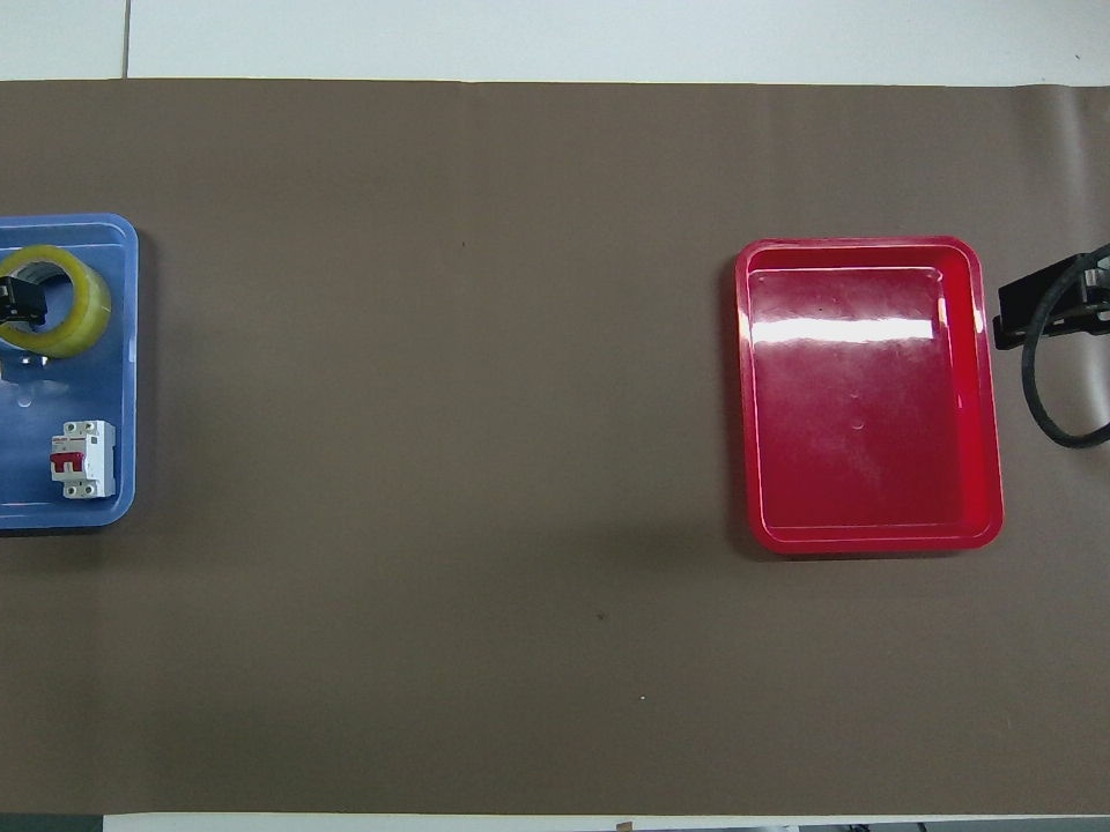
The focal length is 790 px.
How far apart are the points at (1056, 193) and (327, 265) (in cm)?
81.6
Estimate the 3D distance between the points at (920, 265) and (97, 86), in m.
0.94
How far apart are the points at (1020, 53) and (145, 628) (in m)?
1.17
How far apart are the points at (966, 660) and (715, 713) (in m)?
0.27
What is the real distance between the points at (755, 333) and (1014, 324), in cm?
40.8
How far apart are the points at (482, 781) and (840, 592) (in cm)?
42.5
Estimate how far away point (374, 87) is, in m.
0.89
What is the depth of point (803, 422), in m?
0.85
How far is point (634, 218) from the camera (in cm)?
88.1
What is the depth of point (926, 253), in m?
0.85
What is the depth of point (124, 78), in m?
0.90
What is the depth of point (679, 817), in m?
0.81
